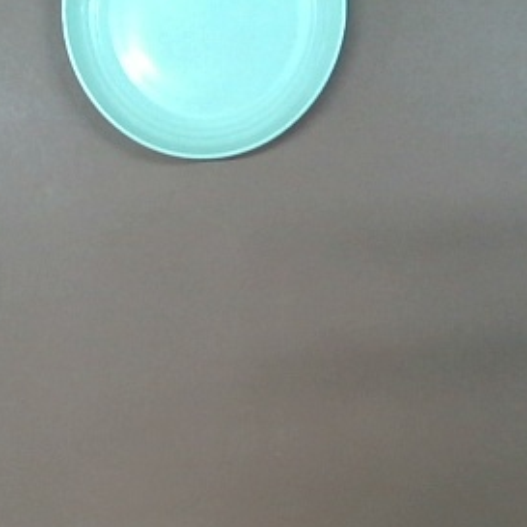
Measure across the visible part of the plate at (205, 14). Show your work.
True size ≈ 19.8 cm
Opposite edges: (62, 24), (346, 24)
Size in the image = 346 - 62 = 284 px
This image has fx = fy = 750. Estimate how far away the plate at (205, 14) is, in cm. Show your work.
Distance = focal length * true size / size in the image = 750 * 19.8 / 284 = 52.3 cm
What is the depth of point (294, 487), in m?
0.639
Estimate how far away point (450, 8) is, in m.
0.537
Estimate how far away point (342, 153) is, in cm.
56.4
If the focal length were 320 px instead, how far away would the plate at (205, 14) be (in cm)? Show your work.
Distance = focal length * true size / size in the image = 320 * 19.8 / 284 = 22.3 cm
